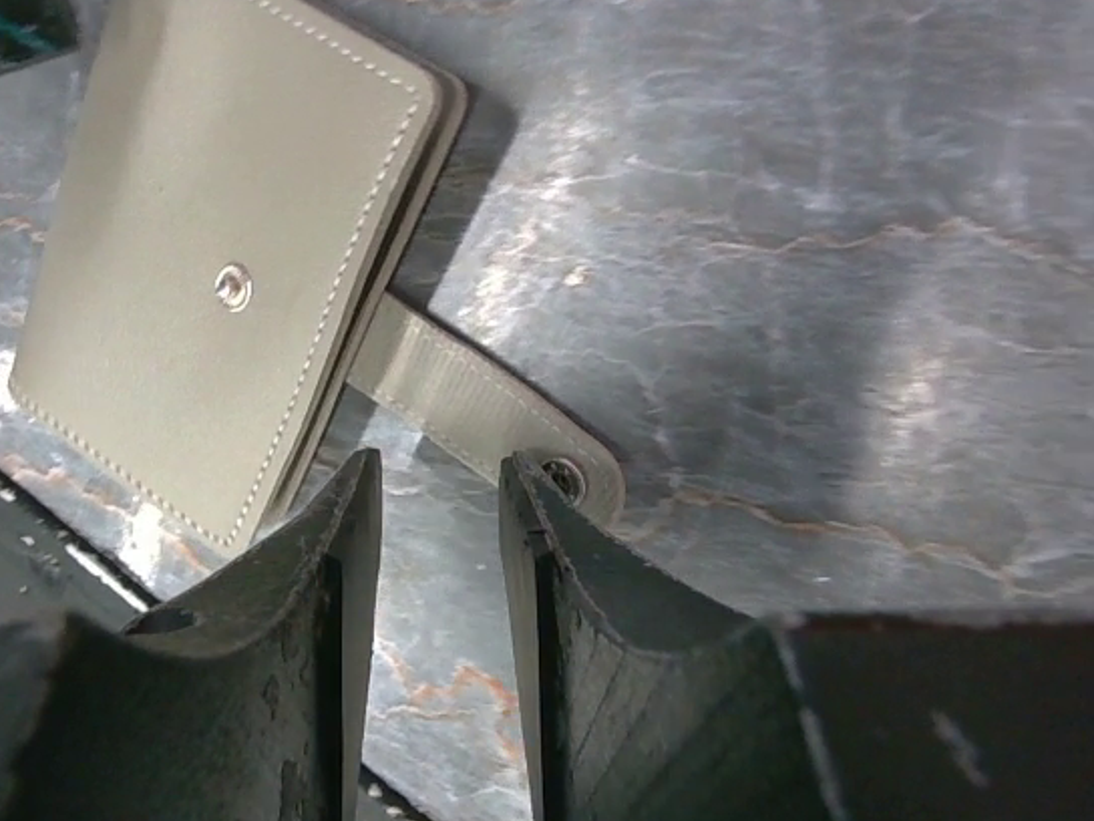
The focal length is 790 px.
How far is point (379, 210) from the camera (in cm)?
13.5
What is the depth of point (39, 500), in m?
0.215
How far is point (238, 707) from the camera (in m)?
0.052
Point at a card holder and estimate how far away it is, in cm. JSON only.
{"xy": [260, 149], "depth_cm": 14.2}
